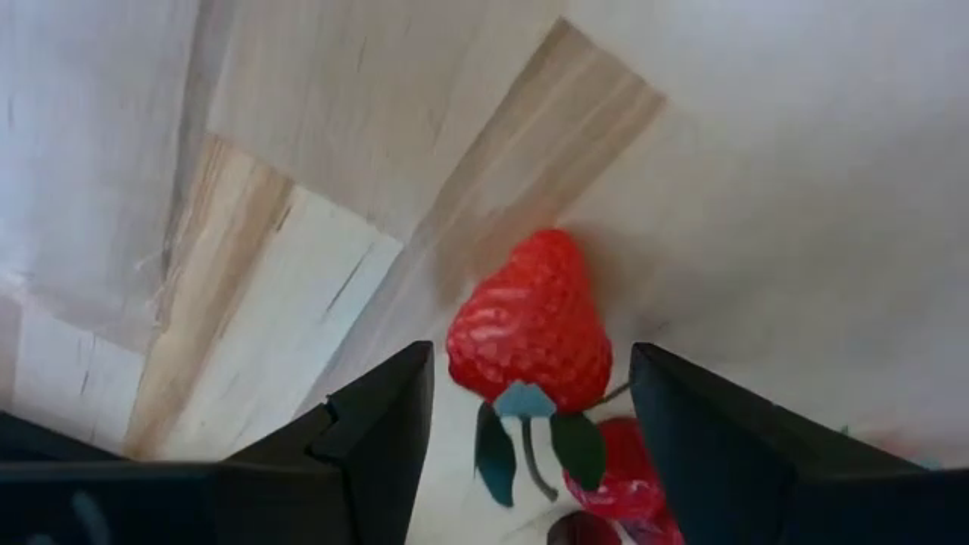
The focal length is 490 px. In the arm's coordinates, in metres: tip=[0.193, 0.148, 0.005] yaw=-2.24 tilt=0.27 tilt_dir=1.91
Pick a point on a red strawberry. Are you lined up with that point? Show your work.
Red strawberry: at (529, 327)
Where the gripper would land: (534, 363)
Gap right in the image ≈ -0.001 m
Gap up in the image ≈ 0.018 m
Image right, in the arm's axes = (cos(yaw), sin(yaw)) = (cos(-2.24), sin(-2.24)) = (-0.620, -0.784)
Image up, in the arm's axes = (-sin(yaw), cos(yaw)) = (0.784, -0.620)
Move = gap right * image right + gap up * image up = -0.001 * (-0.620, -0.784) + 0.018 * (0.784, -0.620) = (0.015, -0.010) m
Goal = tip + move = (0.193, 0.148) + (0.015, -0.010) = (0.208, 0.138) m
Distance to move = sqrt(0.015^2 + (-0.010)^2) = 0.018 m
Lined up (within 0.02 m)? 0.018 < 0.02, so yes
